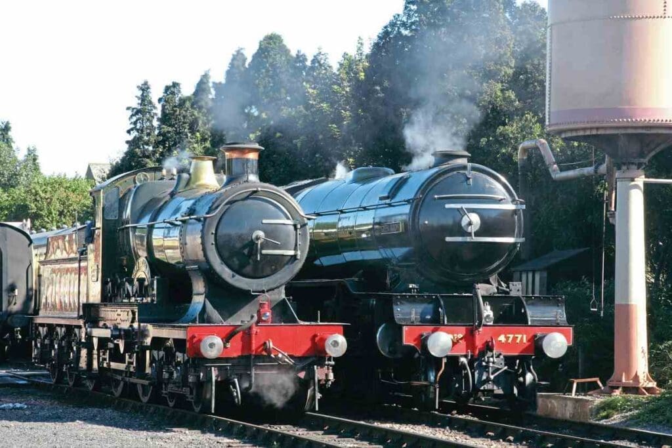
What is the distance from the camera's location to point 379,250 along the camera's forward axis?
43.7ft

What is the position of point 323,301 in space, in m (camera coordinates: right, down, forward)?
(-0.17, 1.10, 14.35)

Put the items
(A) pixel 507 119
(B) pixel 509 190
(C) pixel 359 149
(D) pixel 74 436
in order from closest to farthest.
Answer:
(D) pixel 74 436 < (B) pixel 509 190 < (A) pixel 507 119 < (C) pixel 359 149

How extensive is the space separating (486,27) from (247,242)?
20.3 m

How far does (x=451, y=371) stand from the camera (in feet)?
42.1

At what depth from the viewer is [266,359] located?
39.0ft

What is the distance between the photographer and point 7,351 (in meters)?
24.2

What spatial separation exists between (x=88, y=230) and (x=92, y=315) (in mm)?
1293

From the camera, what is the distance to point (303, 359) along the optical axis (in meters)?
12.0

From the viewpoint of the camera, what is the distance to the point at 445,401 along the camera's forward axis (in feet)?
47.4

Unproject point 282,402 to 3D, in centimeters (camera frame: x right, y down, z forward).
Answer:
(-65, 216, 1221)

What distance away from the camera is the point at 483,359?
1241 cm

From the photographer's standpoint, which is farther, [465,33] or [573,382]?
[465,33]

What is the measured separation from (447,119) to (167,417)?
1565 cm

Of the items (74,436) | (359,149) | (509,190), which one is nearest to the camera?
(74,436)

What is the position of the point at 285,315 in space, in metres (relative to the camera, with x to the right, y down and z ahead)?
(-0.63, 1.14, 12.55)

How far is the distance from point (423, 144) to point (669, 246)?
19.4ft

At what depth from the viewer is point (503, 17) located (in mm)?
31484

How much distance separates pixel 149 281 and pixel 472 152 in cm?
1458

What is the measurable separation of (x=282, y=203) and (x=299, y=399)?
241 cm

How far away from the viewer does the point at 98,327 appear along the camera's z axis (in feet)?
47.9

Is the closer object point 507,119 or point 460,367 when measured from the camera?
point 460,367

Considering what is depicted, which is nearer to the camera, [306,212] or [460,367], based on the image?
[460,367]
